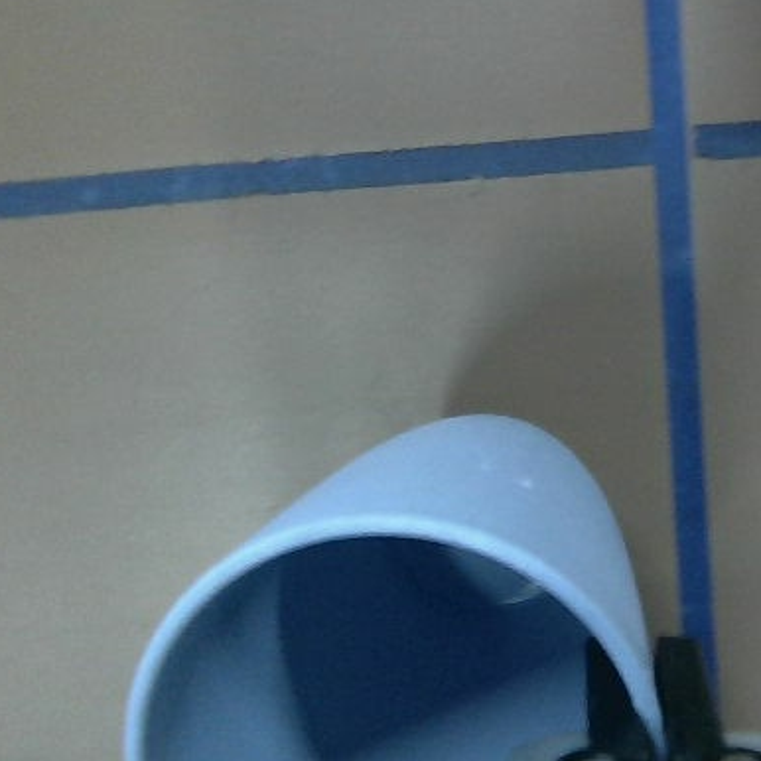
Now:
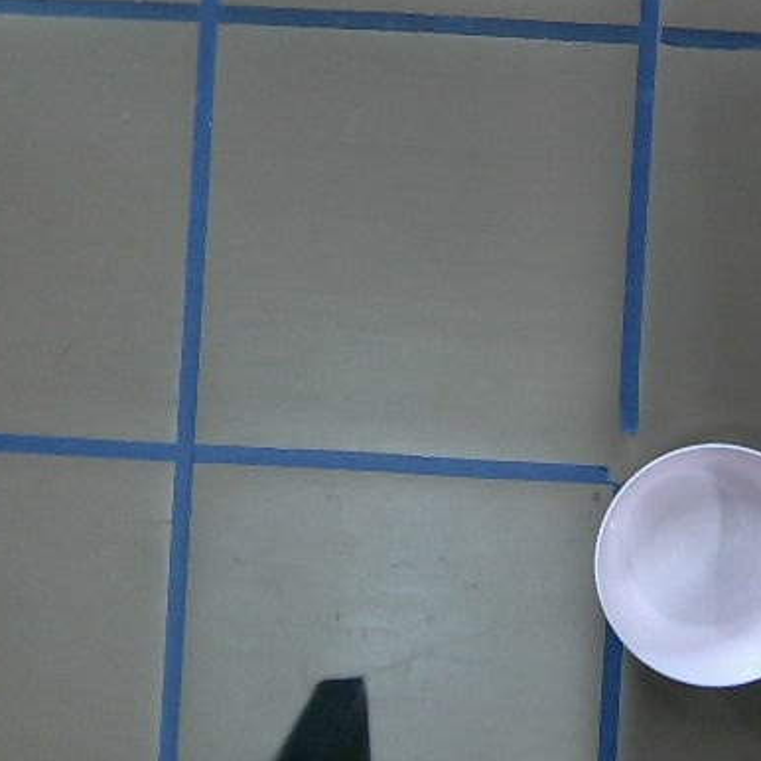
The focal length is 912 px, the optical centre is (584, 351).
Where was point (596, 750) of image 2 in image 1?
out of view
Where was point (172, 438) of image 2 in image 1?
out of view
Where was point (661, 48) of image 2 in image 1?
[695, 170]
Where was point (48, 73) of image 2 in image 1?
out of view
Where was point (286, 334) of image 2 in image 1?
out of view
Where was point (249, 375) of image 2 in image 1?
out of view
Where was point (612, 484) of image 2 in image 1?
out of view
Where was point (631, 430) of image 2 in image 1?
out of view
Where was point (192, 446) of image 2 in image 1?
out of view
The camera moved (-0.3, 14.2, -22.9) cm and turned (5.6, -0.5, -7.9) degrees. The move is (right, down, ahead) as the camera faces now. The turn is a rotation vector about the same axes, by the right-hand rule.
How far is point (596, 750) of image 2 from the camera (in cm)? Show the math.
In image 1: out of view, so can't triangulate
Depth by eye: about 49.2 cm
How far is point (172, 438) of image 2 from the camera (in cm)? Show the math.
In image 1: out of view, so can't triangulate
Depth by eye: about 49.4 cm
